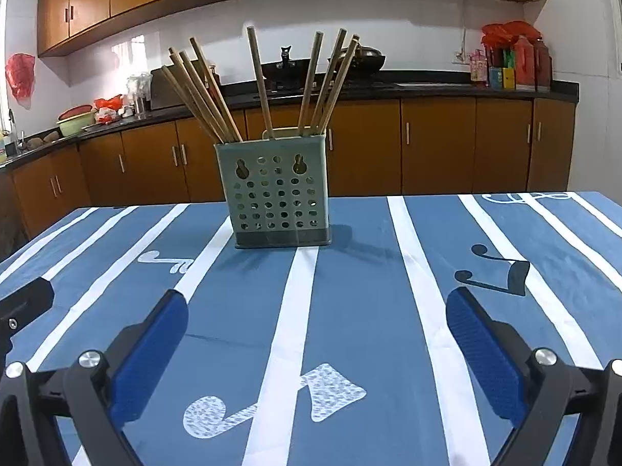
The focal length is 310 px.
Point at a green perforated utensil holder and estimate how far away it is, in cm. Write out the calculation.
Location: (274, 182)
Edges: (224, 191), (326, 185)
Apparent size = sqrt((326 - 224)^2 + (191 - 185)^2) = 102 px
Actual size ≈ 12.7 cm
Depth = focal length * actual size / apparent size = 310 * 12.7 / 102 = 38.6 cm
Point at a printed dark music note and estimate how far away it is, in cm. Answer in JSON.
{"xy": [516, 279], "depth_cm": 29.2}
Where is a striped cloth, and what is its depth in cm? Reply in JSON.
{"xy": [317, 399], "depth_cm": 19.6}
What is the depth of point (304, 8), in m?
1.735
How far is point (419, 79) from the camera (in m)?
1.879
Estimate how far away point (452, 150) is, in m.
1.503
